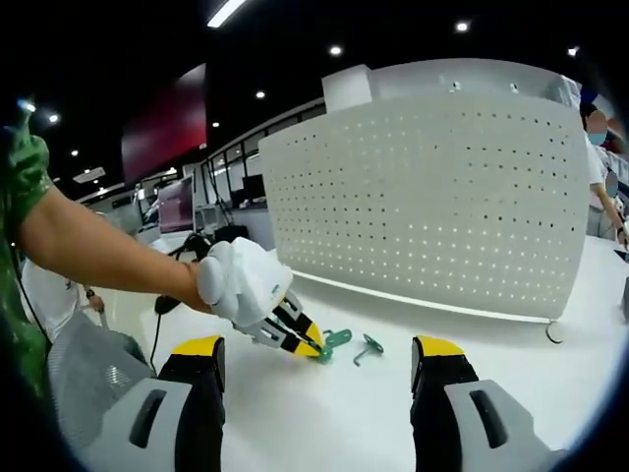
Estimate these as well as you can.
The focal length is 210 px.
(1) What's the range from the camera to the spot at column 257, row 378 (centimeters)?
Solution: 24.5 cm
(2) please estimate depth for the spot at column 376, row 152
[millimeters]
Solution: 317 mm
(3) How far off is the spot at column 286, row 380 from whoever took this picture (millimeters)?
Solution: 240 mm
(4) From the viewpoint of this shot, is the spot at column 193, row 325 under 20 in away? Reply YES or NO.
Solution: YES
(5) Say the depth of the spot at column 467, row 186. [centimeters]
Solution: 24.1 cm
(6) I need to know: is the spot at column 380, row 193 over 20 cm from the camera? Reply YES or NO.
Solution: YES
